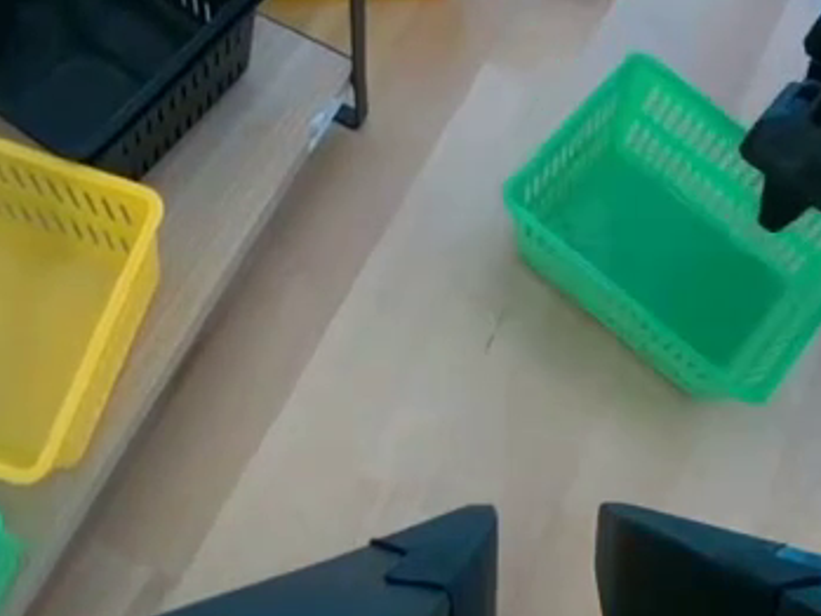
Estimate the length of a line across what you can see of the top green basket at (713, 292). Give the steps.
True size: about 16.2 cm
Edge pixels: (558, 133), (807, 337)
Size in the image = sqrt((807 - 558)^2 + (337 - 133)^2) = 322 px
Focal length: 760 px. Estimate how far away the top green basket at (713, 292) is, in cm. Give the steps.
Depth = focal length * true size / size in the image = 760 * 16.2 / 322 = 38.2 cm
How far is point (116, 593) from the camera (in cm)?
33.9
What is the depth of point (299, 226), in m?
0.39
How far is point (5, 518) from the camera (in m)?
0.30
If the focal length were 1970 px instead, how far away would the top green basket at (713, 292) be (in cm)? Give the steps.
Depth = focal length * true size / size in the image = 1970 * 16.2 / 322 = 99.1 cm
